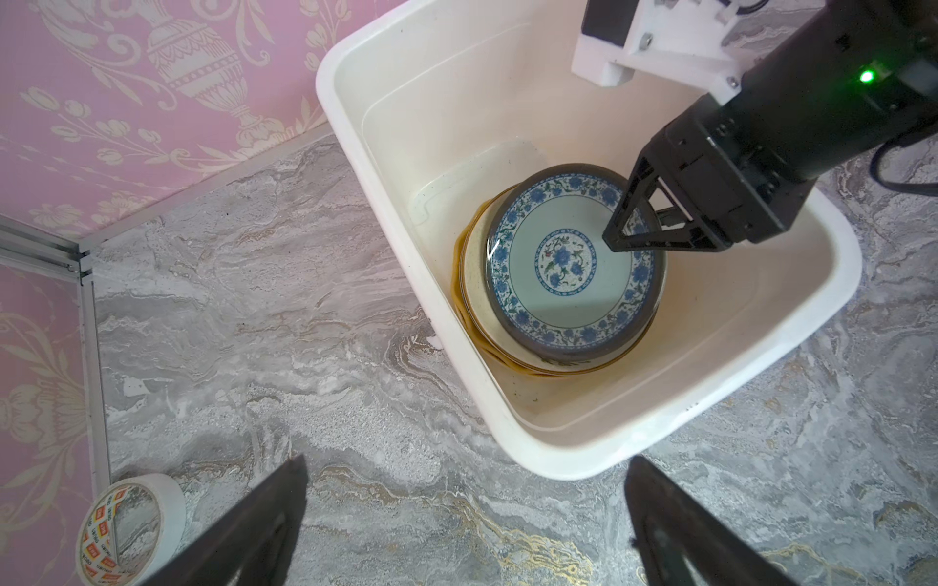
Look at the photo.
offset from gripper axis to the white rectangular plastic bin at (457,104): left 0 cm, up 9 cm
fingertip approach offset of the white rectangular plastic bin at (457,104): 33 cm
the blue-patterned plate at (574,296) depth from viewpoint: 29 cm
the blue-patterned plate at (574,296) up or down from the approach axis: down
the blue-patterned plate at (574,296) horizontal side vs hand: right
